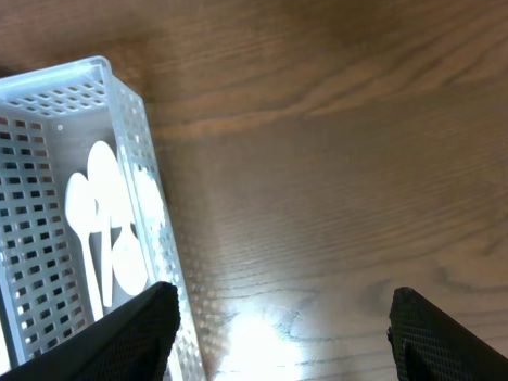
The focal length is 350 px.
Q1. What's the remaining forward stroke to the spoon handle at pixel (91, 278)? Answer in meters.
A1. Approx. 0.213 meters

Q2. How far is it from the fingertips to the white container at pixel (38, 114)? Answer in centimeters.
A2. Approx. 35.6 centimeters

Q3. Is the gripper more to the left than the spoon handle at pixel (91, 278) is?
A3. No

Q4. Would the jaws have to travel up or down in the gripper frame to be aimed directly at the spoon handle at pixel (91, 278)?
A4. Down

